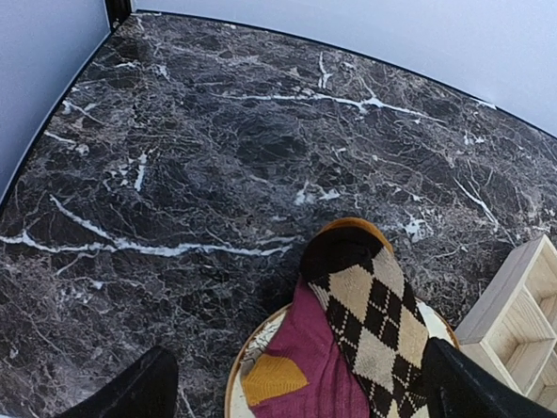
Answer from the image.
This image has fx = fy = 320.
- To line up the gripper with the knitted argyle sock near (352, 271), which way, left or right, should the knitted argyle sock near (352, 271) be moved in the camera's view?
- left
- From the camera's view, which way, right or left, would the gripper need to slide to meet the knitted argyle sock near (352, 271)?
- right
